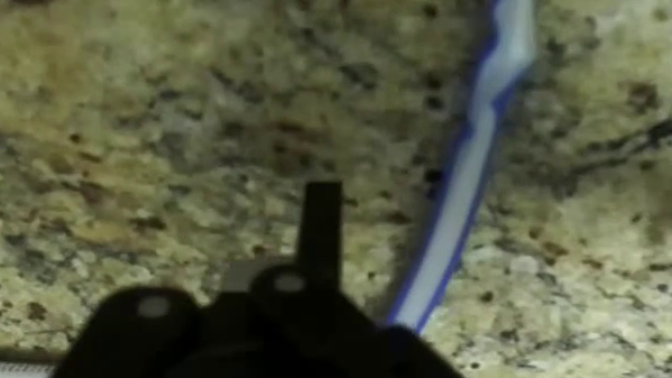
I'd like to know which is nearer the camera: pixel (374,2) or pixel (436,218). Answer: Pixel (374,2).
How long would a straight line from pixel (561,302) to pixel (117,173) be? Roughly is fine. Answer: Around 0.11 m.
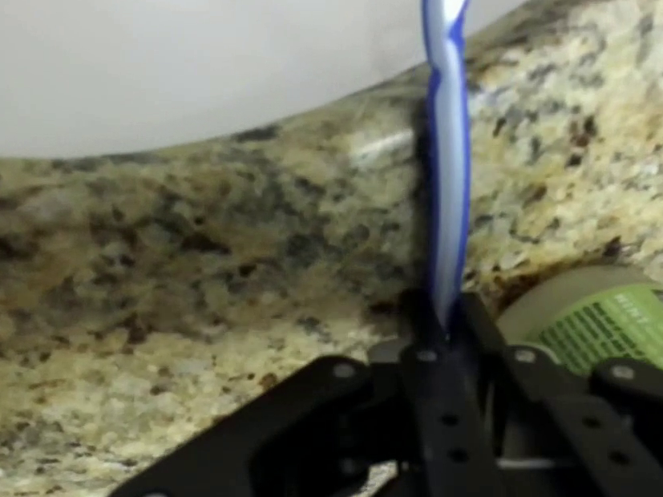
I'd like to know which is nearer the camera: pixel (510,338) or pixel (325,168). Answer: Pixel (325,168).
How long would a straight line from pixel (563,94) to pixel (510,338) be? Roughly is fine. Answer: Around 0.07 m.
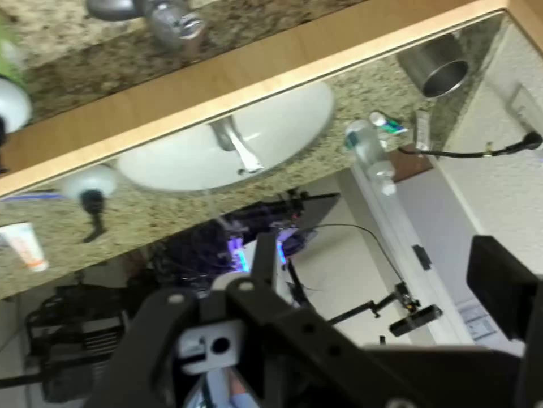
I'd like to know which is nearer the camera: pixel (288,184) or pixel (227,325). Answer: Pixel (227,325).
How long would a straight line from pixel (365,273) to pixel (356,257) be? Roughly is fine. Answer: Around 0.10 m.
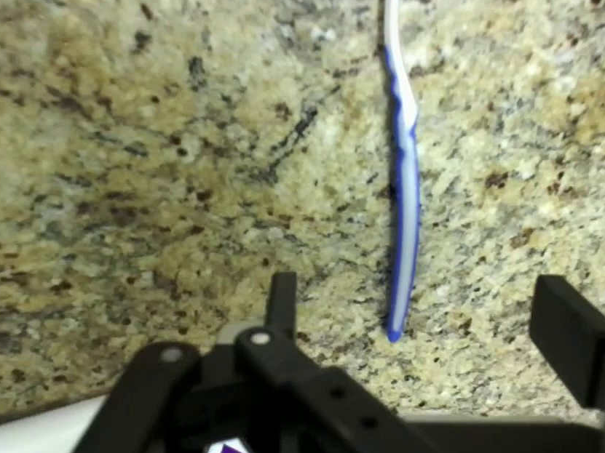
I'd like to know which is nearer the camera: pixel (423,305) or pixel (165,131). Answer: Pixel (165,131).
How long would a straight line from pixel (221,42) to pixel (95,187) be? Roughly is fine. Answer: Around 0.07 m.
